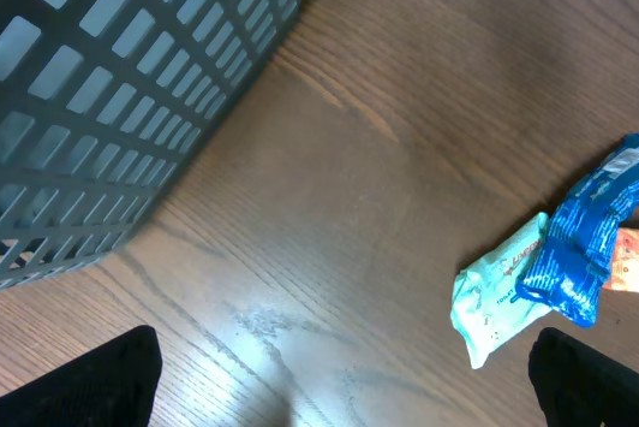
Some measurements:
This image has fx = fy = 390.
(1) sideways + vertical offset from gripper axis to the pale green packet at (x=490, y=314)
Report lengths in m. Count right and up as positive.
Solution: (0.124, -0.148)
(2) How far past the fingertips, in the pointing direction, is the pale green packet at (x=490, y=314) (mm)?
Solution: 184
